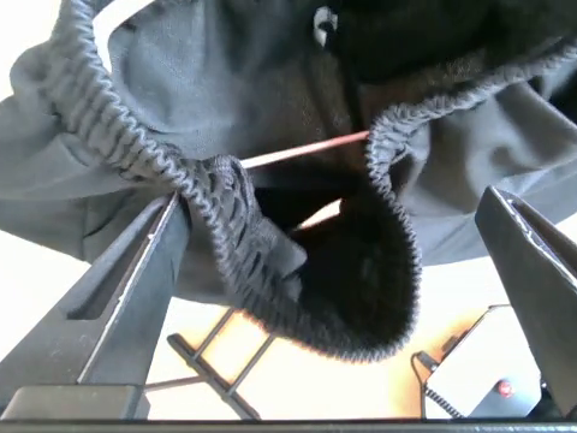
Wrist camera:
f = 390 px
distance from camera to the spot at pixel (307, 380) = 1.18m
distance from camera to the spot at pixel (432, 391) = 0.84m
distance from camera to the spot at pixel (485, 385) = 0.82m
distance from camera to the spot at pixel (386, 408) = 1.08m
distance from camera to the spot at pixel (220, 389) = 1.23m
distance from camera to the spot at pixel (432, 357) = 0.91m
